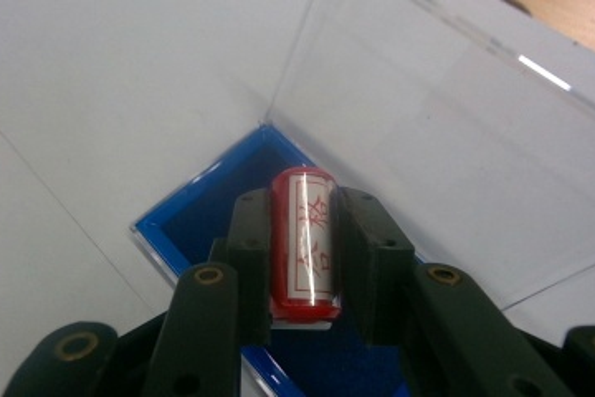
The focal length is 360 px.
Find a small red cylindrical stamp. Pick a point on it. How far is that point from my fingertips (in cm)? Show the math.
Where the fingertips would meet: at (300, 219), depth ≈ 11.2 cm
Small red cylindrical stamp: at (304, 303), depth ≈ 8.6 cm
Ahead = object depth − fingertip depth = 8.6 − 11.2 = -2.6 cm
Right of the fingertips ≈ -0.1 cm
Down from the fingertips ≈ 1.9 cm
Total distance = √(ahead² + right² + down²) = √((-2.6)² + (-0.1)² + 1.9²) = 3.2 cm
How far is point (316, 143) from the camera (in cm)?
20.0
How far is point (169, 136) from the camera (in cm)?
20.0
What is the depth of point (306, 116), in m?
0.207
